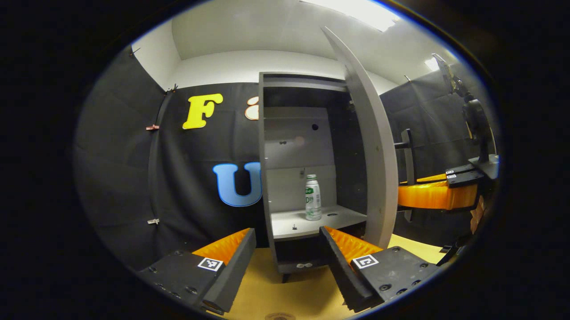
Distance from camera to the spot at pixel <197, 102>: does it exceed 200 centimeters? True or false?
false
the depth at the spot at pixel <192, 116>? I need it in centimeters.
approximately 79.2 centimeters
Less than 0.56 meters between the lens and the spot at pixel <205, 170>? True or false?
false
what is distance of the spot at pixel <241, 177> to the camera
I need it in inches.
approximately 32.1 inches
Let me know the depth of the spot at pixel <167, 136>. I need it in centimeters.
approximately 72.6 centimeters
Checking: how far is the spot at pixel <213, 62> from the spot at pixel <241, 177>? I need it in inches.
approximately 49.2 inches
